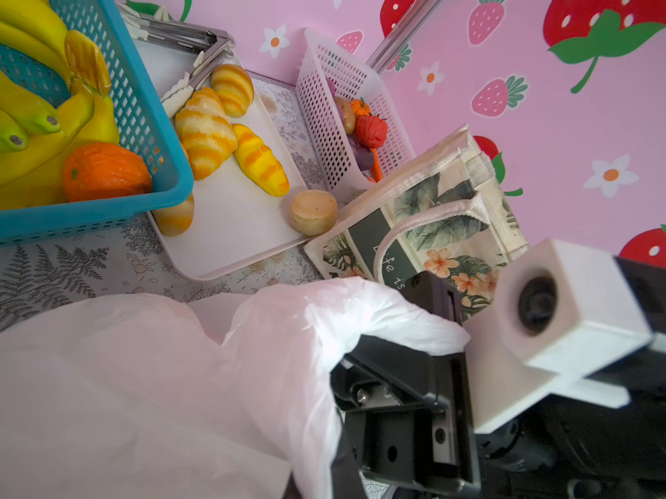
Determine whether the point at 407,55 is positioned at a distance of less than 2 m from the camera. yes
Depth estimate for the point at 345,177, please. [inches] 20.2 in
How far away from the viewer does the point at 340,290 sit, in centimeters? 10.9 cm
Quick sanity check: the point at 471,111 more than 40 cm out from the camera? yes
